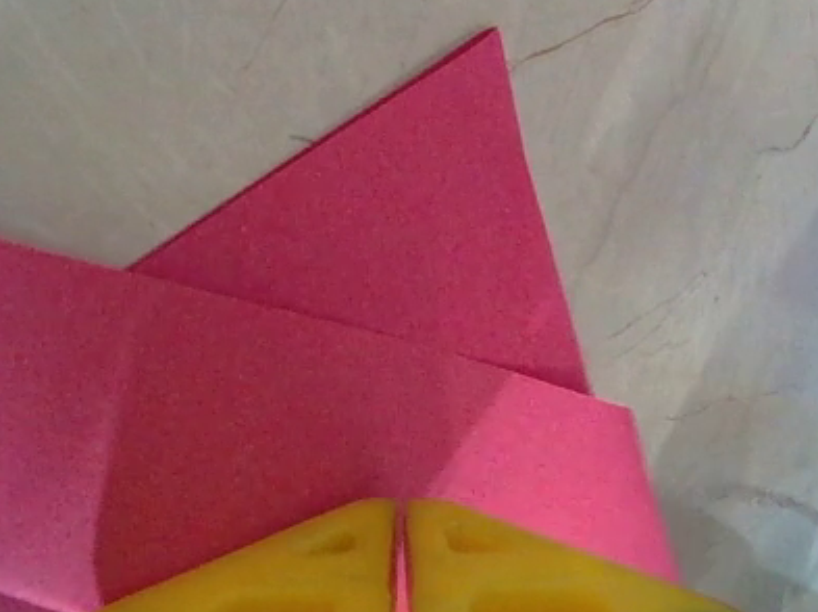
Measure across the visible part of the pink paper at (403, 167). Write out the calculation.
Actual span ≈ 2.8 cm
Opposite edges: (361, 325), (430, 70)
Apparent span = √((430 − 361)² + (325 − 70)²) = 264 px
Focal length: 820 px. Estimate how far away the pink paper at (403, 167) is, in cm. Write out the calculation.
Depth = focal length × actual span ÷ apparent span = 820 × 2.8 ÷ 264 = 8.7 cm
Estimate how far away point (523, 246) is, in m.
0.103
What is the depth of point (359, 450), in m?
0.085
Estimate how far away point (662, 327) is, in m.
0.138
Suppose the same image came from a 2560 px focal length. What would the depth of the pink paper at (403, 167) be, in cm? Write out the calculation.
Depth = focal length × actual span ÷ apparent span = 2560 × 2.8 ÷ 264 = 27.2 cm
